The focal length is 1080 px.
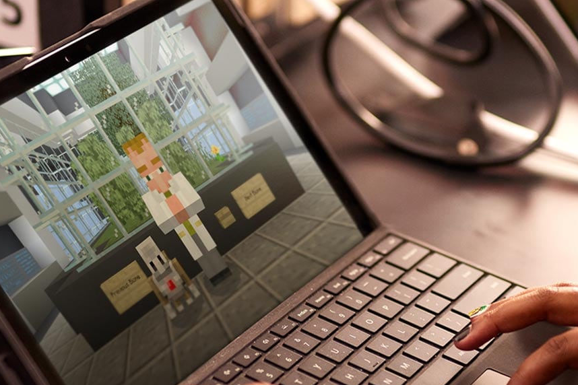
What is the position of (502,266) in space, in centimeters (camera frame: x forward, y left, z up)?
(91, -18, -6)

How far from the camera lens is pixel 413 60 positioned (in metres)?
1.26

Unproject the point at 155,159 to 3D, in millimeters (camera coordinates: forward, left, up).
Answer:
(734, 91, 22)

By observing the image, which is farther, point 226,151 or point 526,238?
point 526,238

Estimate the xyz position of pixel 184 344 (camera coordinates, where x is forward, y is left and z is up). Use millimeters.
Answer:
(706, 68, -100)

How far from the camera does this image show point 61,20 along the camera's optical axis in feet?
3.36

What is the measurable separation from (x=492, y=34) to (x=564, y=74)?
0.72 ft

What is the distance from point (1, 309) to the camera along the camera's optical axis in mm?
615

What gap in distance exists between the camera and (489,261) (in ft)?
3.00

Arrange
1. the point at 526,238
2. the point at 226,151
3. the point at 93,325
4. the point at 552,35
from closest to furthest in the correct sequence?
the point at 93,325, the point at 226,151, the point at 526,238, the point at 552,35

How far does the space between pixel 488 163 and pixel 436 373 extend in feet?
1.19

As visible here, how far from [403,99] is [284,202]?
0.37m

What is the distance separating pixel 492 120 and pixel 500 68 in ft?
0.53

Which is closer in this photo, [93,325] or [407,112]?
[93,325]

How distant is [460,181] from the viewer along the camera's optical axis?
3.43ft

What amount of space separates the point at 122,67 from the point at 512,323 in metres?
0.32

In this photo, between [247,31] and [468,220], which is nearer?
[247,31]

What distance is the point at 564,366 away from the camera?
71 cm

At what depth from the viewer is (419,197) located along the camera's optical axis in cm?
101

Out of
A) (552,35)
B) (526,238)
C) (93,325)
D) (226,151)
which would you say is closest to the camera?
(93,325)

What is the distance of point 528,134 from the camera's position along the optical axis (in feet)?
3.57

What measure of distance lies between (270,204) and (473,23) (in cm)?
65

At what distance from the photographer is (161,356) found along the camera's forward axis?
0.69 meters
